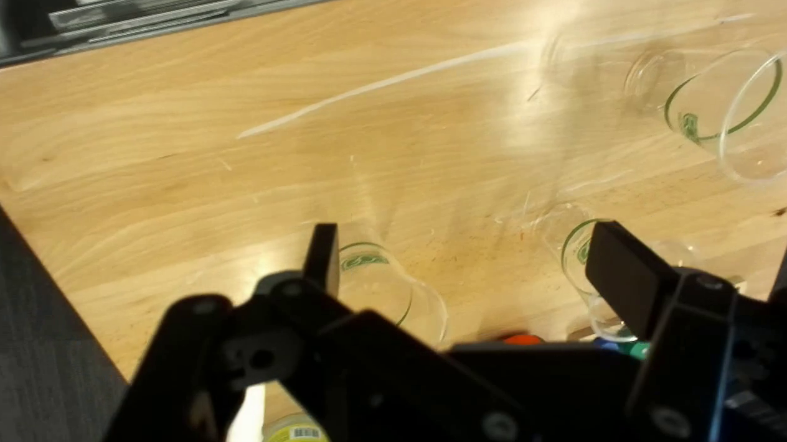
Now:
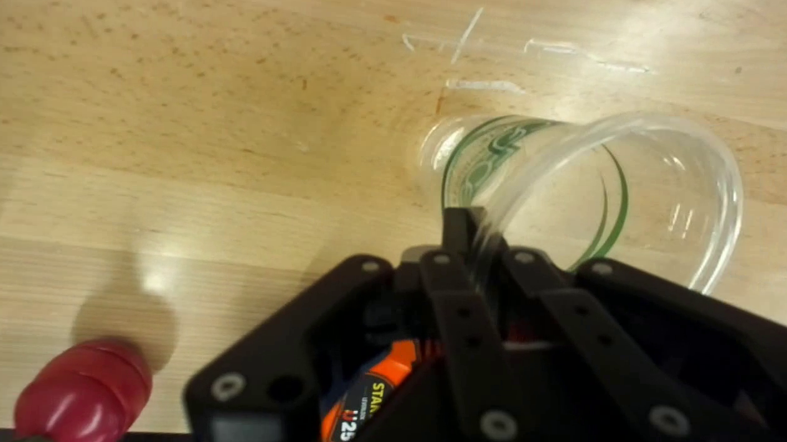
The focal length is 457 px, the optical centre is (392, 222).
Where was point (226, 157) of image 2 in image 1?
[422, 323]
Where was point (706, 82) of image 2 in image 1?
[669, 174]
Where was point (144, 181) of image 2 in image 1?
hidden
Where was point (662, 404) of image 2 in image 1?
on the gripper
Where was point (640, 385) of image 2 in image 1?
on the gripper
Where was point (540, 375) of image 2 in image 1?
on the gripper
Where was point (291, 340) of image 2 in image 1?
on the gripper
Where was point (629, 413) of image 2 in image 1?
on the gripper
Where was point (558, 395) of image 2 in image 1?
on the gripper
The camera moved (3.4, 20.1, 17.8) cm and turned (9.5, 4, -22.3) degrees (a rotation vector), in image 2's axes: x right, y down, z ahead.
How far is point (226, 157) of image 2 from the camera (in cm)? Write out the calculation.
Match in image 1: (422, 323)
Lens distortion: small
Without the rotation = (422, 323) rotated by (-9.5, -4, 22.3) degrees = (334, 402)
Shift in y = 402 − 157 = 245 px
Pixels from centre = 402 − 222 = 180 px
Depth = (focal length × move down − pixels from centre × move ahead) ÷ shift = (457 × 20.1 − 180 × 17.8) ÷ 245 = (9185.7 − 3204) ÷ 245 = 5981.7 ÷ 245 = 24.4 cm
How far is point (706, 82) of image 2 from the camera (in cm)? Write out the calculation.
Match in image 1: (669, 174)
Lens distortion: small
Without the rotation = (669, 174) rotated by (-9.5, -4, 22.3) degrees = (615, 349)
Shift in y = 349 − 82 = 267 px
Pixels from centre = 349 − 222 = 127 px
Depth = (focal length × move down − pixels from centre × move ahead) ÷ shift = (457 × 20.1 − 127 × 17.8) ÷ 267 = (9185.7 − 2260.6) ÷ 267 = 6925.1 ÷ 267 = 25.9 cm
